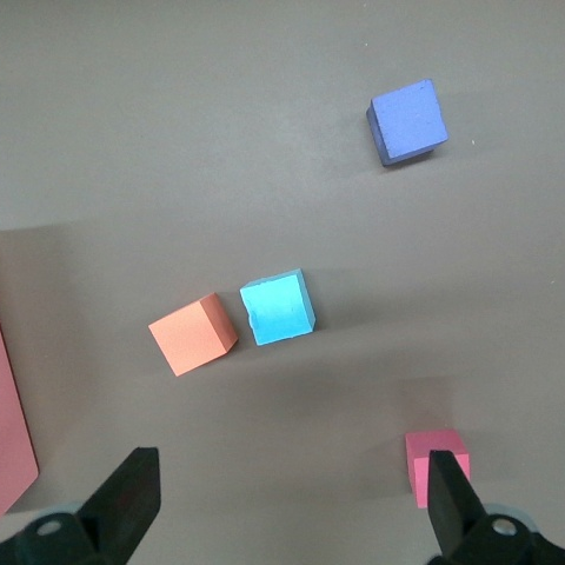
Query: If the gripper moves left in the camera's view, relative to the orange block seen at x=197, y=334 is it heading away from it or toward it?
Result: Toward it.
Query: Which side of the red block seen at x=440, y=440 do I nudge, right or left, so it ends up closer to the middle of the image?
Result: Right.
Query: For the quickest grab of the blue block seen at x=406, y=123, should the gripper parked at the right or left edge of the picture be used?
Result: Right.
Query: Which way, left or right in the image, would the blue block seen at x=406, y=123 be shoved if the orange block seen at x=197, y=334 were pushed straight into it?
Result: Right.
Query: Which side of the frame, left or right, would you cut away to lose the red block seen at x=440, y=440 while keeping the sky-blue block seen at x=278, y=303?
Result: Right.
